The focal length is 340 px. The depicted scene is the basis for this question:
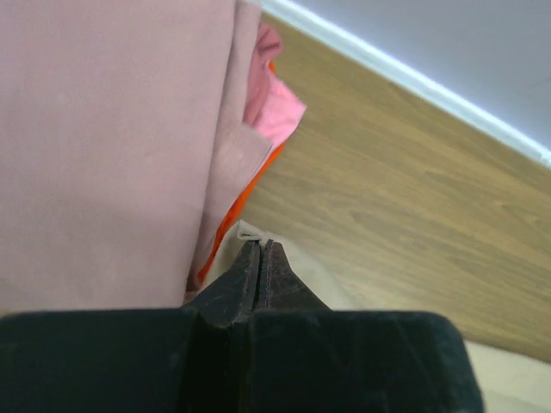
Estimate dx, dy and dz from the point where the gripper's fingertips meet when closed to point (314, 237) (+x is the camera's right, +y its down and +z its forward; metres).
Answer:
(0.038, 0.007, 0.150)

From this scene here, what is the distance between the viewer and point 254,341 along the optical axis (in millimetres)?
34

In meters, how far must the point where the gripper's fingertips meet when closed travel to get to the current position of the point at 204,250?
0.055

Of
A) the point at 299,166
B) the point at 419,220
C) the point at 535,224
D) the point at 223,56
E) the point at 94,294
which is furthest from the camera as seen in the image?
the point at 535,224

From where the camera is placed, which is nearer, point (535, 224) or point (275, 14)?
point (275, 14)

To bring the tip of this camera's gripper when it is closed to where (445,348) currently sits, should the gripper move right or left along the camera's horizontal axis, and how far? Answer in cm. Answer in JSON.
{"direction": "right", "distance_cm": 2.2}

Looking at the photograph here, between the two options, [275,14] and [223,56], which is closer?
[223,56]

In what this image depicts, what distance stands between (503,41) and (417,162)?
0.383 ft

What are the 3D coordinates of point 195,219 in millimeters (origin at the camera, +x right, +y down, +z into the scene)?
(-43, 4, 177)

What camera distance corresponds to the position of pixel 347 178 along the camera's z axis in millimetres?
311

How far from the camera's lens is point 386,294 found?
12.30 inches

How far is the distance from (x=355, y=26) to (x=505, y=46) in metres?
0.127

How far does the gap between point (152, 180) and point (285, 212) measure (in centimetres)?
14.0

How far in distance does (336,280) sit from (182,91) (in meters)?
0.202

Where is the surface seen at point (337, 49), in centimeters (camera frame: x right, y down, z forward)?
(5.7, -15.4, 31.9)

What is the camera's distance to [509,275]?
347mm

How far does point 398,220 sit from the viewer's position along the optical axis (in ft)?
1.052

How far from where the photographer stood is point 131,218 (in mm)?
170

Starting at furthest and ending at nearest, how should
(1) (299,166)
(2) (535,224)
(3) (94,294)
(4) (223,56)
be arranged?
(2) (535,224)
(1) (299,166)
(4) (223,56)
(3) (94,294)

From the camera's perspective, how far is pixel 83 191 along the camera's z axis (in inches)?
6.64

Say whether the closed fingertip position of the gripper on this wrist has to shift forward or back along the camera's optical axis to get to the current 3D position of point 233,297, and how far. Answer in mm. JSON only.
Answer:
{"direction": "back", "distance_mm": 64}

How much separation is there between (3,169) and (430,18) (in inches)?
12.42

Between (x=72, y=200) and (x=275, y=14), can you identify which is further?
(x=275, y=14)

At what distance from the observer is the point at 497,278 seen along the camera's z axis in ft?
1.127

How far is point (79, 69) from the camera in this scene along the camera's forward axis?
0.581 ft

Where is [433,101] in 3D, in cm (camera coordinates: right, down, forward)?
(15.8, -11.2, 34.0)

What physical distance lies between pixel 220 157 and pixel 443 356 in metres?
0.177
